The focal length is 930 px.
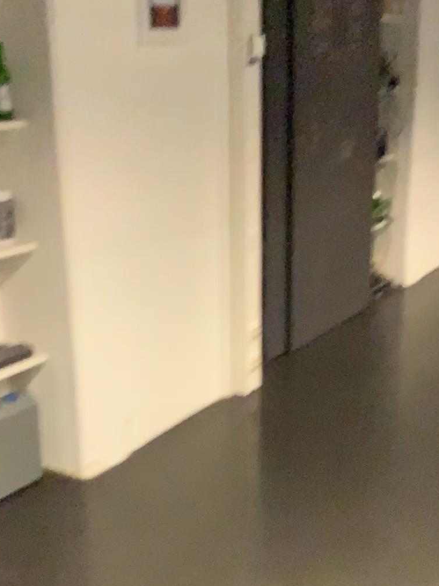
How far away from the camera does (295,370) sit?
4.52 m

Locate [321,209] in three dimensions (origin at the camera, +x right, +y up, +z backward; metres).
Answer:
(0.53, 0.43, -4.89)

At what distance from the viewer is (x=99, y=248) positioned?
3282mm

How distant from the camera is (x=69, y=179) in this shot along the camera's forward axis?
122 inches

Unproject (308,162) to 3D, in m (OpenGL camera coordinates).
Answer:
(0.45, 0.67, -4.78)

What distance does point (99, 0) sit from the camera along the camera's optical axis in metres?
3.14

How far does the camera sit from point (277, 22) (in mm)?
4274

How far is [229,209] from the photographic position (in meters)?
4.04

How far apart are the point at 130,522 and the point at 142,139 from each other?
1388 mm

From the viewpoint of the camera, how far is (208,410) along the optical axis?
13.4 ft

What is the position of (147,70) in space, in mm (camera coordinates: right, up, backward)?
(-261, 805, -3449)

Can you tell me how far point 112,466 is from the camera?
11.4 feet

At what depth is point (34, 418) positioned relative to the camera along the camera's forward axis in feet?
11.1
